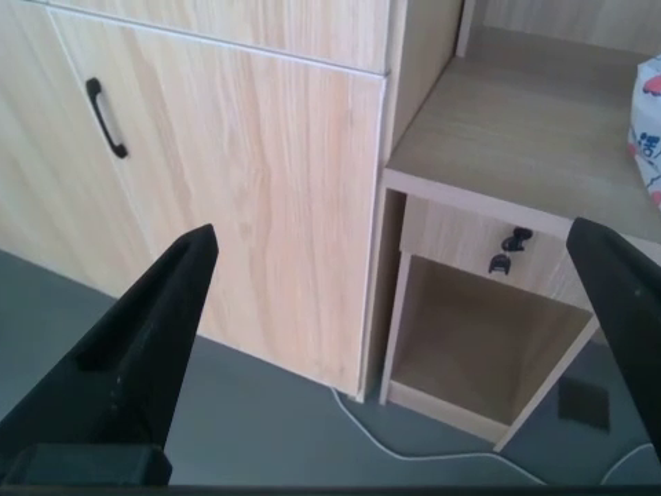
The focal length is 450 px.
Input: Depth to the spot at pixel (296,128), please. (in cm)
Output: 53.0 cm.
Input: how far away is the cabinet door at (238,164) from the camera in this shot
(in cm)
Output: 60.9 cm or so.
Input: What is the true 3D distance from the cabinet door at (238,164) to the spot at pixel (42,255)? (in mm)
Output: They're about 769 mm apart.
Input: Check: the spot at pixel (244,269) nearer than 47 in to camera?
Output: yes
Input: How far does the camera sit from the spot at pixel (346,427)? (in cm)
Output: Depth: 96.5 cm.
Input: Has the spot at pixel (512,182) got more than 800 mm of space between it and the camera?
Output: no
